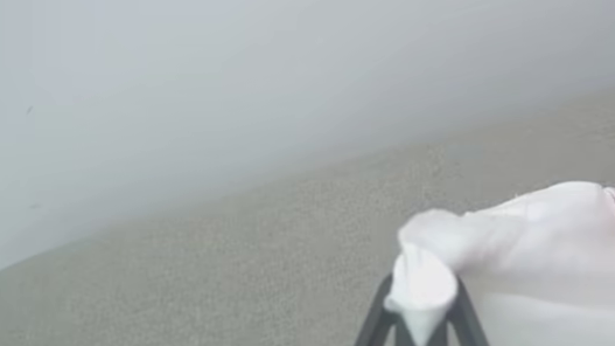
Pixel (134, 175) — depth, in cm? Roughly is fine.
Looks like 71 cm.
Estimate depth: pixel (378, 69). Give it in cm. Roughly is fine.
Looks like 65 cm.
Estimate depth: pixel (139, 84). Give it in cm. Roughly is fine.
Close to 65 cm.
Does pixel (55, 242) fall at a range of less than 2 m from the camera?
Yep.
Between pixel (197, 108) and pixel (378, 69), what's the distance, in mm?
About 198 mm, straight-line.
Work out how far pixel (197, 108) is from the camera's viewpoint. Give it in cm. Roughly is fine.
It's 66 cm away.
